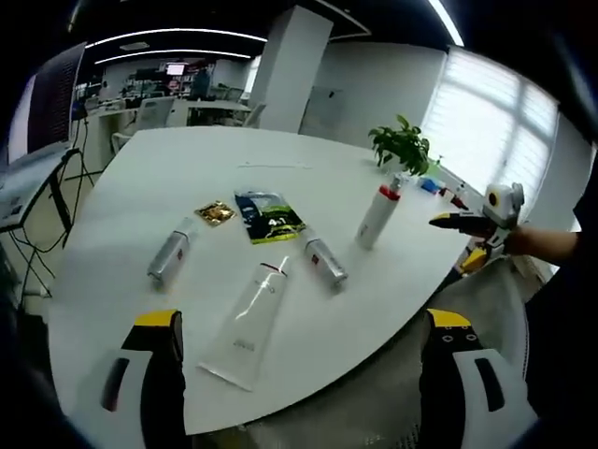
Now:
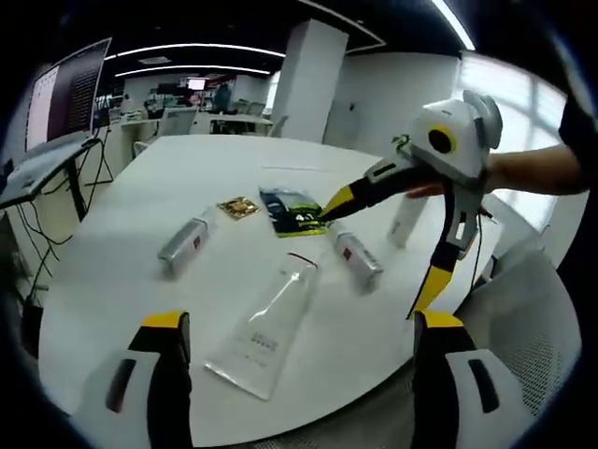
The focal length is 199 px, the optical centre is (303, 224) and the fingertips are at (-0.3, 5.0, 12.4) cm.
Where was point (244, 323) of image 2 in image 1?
[226, 327]
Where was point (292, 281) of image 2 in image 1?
[264, 289]
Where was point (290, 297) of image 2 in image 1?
[262, 304]
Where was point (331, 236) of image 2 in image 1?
[301, 241]
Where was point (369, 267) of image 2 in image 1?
[334, 274]
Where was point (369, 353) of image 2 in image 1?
[335, 349]
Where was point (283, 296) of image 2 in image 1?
[257, 304]
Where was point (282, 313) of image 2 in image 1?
[257, 319]
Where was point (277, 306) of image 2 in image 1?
[253, 313]
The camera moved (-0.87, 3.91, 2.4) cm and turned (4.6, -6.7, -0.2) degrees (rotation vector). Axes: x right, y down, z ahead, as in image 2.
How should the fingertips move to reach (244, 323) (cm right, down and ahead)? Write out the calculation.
Same point in image 1: (226, 327)
Lens distortion: too large to triangulate
Estimated depth: about 16.8 cm
Right of the camera: about -5.7 cm
Down from the camera: about 9.4 cm
Offset = (right, down, depth) - fingertips = (-5.7, 9.4, 16.8) - (-0.3, 5.0, 12.4) = (-5.4, 4.4, 4.4) cm
Between the fingers? no
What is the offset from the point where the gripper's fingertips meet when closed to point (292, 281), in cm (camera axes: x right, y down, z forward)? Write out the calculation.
Same point in image 1: (264, 289)
Lens distortion: too large to triangulate
Estimated depth: about 20.2 cm
Right of the camera = (x - centre x) * depth / focal length = (292 - 303) * 20.2 / 199 = -1.1 cm
Down from the camera = (y - centre y) * depth / focal length = (281 - 224) * 20.2 / 199 = 5.8 cm
Offset = (right, down, depth) - fingertips = (-1.1, 5.8, 20.2) - (-0.3, 5.0, 12.4) = (-0.8, 0.8, 7.8) cm
Between the fingers? no
